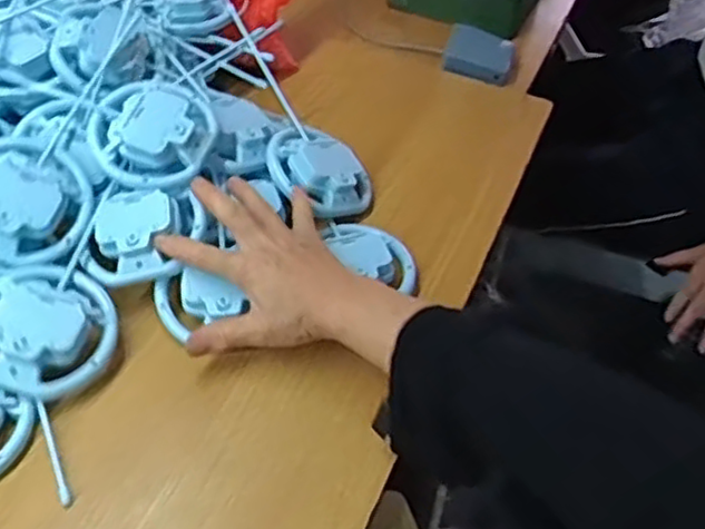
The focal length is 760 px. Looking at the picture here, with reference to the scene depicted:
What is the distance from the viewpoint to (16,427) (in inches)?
20.63

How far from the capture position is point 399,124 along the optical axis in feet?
2.62

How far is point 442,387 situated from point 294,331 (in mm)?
126

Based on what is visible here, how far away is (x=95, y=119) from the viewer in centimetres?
62.3

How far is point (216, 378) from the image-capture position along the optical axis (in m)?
0.57

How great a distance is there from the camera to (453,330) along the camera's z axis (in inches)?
18.41

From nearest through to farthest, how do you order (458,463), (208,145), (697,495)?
(697,495), (458,463), (208,145)

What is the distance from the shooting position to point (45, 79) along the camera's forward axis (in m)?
0.66

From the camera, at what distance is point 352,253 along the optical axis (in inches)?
24.51

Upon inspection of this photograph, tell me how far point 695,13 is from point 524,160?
1.25 m

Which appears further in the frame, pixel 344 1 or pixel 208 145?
pixel 344 1

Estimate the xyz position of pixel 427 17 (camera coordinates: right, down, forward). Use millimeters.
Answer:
(106, -352, 1053)

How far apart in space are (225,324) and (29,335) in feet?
0.45

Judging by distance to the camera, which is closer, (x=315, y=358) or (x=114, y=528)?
(x=114, y=528)

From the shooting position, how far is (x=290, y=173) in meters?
0.67

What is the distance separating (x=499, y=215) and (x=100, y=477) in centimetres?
40.2

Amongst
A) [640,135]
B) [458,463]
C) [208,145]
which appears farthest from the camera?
[640,135]

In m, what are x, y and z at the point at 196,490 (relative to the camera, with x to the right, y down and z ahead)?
(-0.101, 0.146, 0.505)

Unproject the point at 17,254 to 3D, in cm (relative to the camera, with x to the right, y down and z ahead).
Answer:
(-25.7, -0.8, 58.0)

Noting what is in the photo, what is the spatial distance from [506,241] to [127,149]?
2.375 feet

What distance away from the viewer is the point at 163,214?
58.9cm

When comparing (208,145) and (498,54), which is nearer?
(208,145)

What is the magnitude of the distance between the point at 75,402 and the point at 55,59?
30.4 cm
